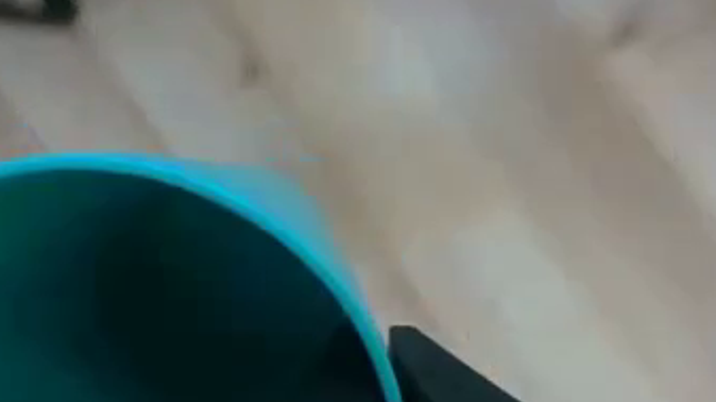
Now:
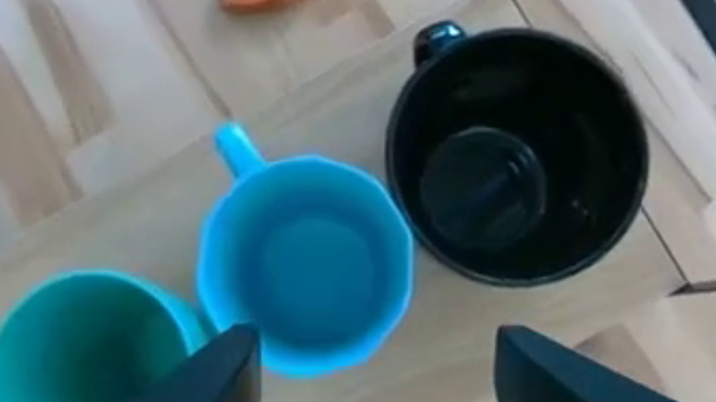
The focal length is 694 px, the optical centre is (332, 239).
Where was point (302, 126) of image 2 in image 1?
out of view
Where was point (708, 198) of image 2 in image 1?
out of view
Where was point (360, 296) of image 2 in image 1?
out of view
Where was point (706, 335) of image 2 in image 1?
out of view
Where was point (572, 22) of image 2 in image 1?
out of view
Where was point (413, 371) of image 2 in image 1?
out of view
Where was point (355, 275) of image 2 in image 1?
out of view
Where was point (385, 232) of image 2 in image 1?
out of view
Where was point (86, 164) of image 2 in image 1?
out of view
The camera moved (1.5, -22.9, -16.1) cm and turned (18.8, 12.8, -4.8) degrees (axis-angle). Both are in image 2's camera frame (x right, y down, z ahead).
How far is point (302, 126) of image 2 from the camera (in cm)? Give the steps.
In image 1: out of view, so can't triangulate
Estimated depth ≈ 38.8 cm
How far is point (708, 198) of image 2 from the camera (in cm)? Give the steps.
In image 1: out of view, so can't triangulate
Estimated depth ≈ 41.6 cm
